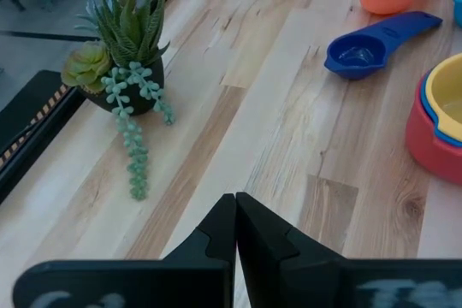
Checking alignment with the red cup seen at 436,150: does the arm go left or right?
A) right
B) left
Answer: A
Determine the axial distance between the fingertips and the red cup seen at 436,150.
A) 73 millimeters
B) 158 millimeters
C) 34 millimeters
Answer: A
